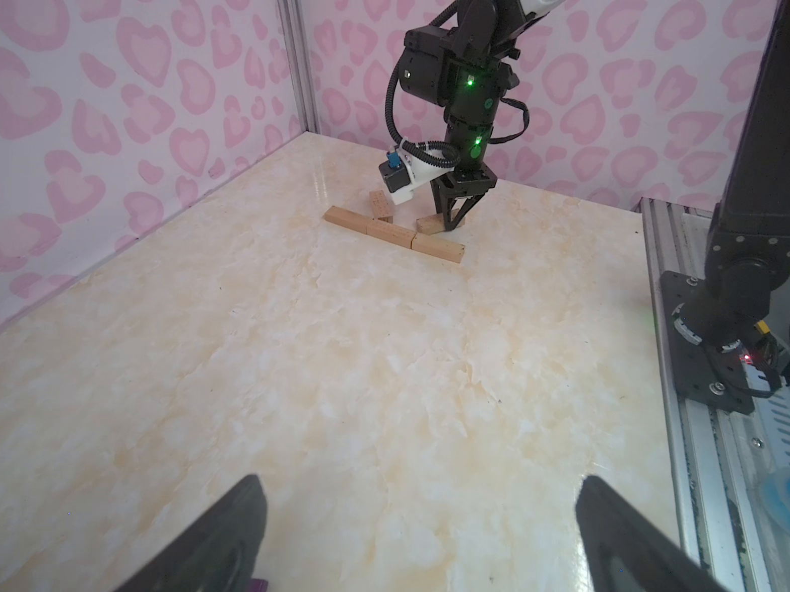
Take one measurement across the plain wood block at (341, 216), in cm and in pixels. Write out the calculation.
Physical size: about 7.1 cm
Edge pixels: (326, 211), (367, 225)
Size in pixels = sqrt((367 - 326)^2 + (225 - 211)^2) = 43 px
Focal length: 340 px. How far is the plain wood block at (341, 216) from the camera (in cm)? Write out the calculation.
Depth = focal length * physical size / size in pixels = 340 * 7.1 / 43 = 56.1 cm
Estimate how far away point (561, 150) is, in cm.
65.0
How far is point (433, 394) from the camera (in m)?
0.356
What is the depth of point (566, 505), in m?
0.294
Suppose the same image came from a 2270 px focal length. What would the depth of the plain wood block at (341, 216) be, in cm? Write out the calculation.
Depth = focal length * physical size / size in pixels = 2270 * 7.1 / 43 = 374.8 cm
